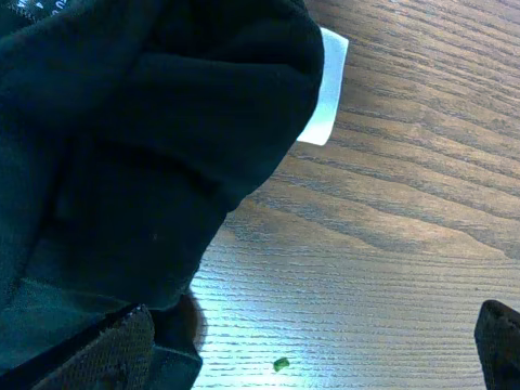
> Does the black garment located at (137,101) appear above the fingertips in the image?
Yes.
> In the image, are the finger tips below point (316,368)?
No.
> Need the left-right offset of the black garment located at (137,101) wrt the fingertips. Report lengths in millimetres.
56 millimetres left, more or less.
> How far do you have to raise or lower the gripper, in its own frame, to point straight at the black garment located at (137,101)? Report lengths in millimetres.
The gripper should go 49 millimetres up.
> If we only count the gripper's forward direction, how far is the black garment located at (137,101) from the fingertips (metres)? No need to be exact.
Approx. 0.05 metres.
